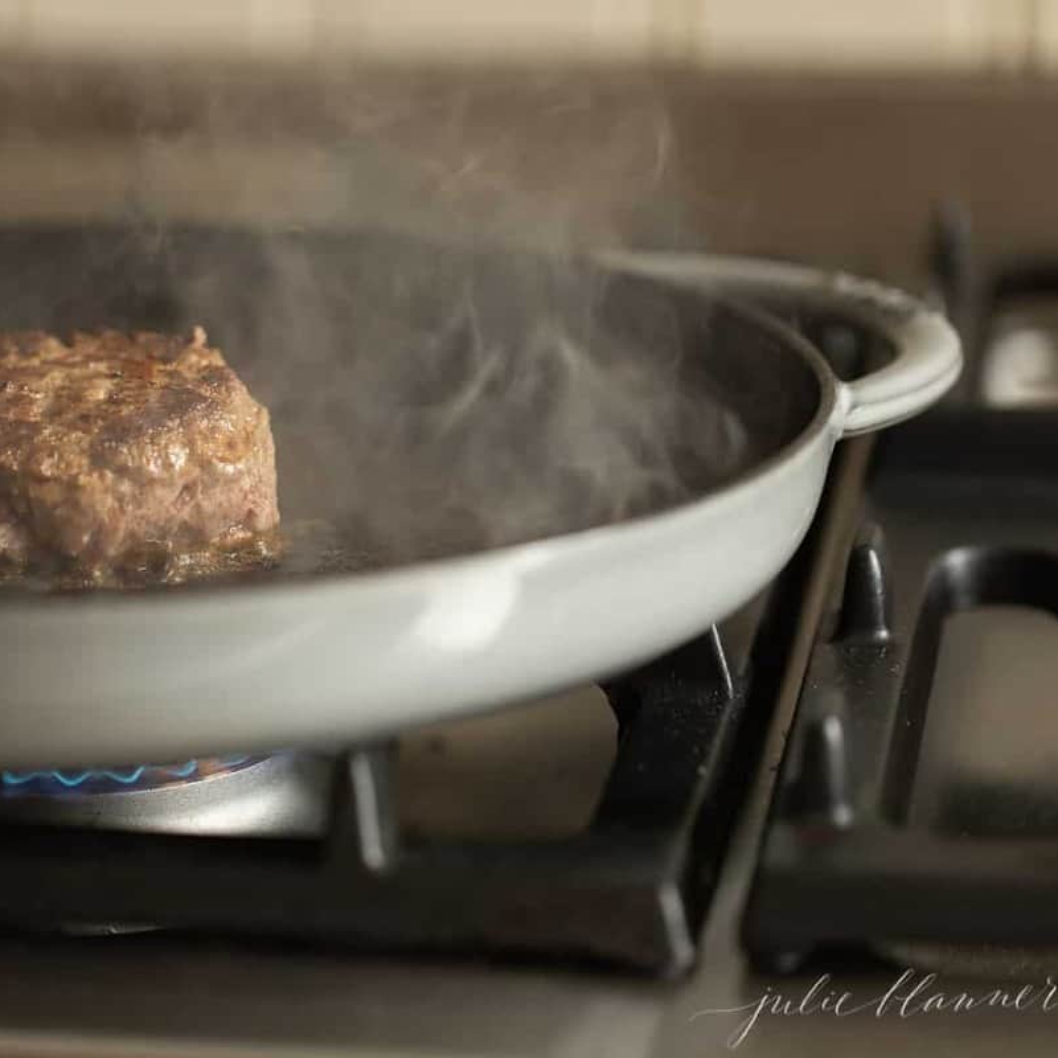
> Along the viewing direction, how far away is the burger patty at (65, 451)?
60.5cm
